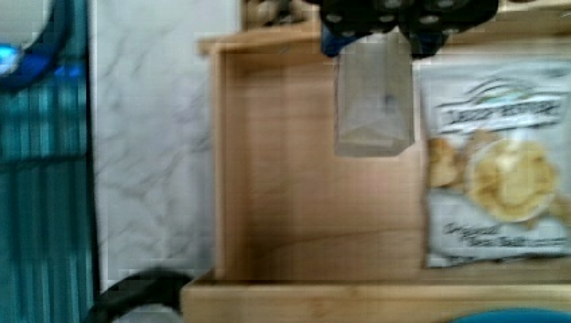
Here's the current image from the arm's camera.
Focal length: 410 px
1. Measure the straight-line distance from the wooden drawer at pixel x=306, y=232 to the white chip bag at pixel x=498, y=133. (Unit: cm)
20.3 cm
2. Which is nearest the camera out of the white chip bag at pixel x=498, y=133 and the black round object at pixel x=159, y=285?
The white chip bag
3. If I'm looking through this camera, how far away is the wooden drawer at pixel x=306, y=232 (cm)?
43.0 cm
